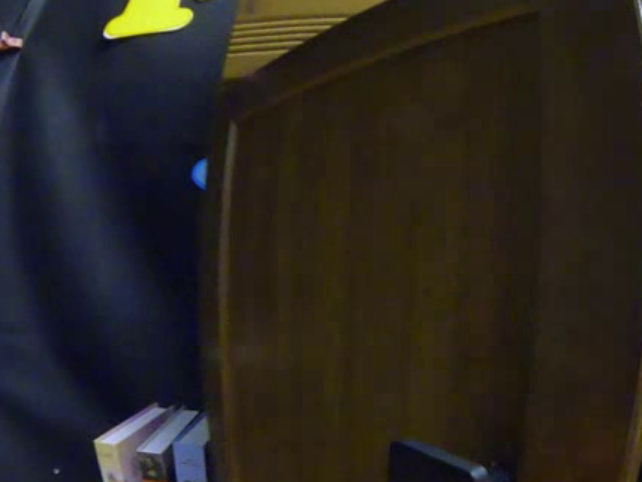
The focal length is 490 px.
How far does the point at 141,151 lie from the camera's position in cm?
78.3

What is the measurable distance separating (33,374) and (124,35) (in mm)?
729

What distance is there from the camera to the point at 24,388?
75.1cm

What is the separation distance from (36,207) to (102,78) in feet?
0.939

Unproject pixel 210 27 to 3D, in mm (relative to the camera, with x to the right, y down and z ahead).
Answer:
(-221, -450, 794)

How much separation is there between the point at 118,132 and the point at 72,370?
1.576ft

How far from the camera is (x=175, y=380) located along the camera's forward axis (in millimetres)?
765

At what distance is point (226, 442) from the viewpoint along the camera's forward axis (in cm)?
31.6

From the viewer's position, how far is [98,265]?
0.777 meters

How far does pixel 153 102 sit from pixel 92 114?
125 millimetres

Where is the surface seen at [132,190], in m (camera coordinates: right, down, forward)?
(-0.326, -0.106, 0.781)

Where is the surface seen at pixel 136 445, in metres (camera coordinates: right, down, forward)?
(-0.232, 0.259, 0.494)

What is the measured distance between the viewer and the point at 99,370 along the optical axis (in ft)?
2.531

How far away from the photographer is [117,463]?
46.1 centimetres

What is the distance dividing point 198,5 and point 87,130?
0.329 metres

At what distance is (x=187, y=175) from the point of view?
0.775 metres

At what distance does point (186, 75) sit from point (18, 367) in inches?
26.14

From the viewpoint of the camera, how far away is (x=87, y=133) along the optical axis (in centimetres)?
78.8
